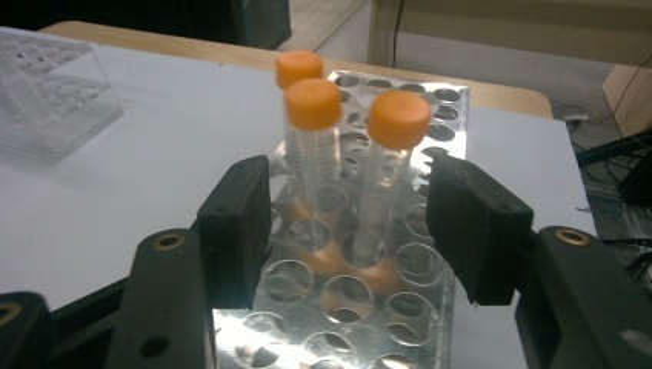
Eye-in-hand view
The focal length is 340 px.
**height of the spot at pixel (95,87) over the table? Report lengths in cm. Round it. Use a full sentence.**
Measured up from the table, the spot at pixel (95,87) is at 4 cm.

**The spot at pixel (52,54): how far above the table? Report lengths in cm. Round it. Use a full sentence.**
Measured up from the table, the spot at pixel (52,54) is at 7 cm.

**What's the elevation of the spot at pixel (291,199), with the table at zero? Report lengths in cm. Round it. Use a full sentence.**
Relative to the table, the height of the spot at pixel (291,199) is 7 cm.

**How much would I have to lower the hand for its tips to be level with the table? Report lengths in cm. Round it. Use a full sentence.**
The fingertips are 11 cm off the table.

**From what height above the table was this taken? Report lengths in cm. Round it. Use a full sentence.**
The lens's height over the table is 19 cm.

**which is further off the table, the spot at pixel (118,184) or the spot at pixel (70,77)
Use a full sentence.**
The one that's higher is the spot at pixel (70,77).

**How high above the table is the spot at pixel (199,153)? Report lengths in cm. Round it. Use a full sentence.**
The spot at pixel (199,153) is 0 cm above the table.

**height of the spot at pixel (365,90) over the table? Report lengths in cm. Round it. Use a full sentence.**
Relative to the table, the height of the spot at pixel (365,90) is 7 cm.

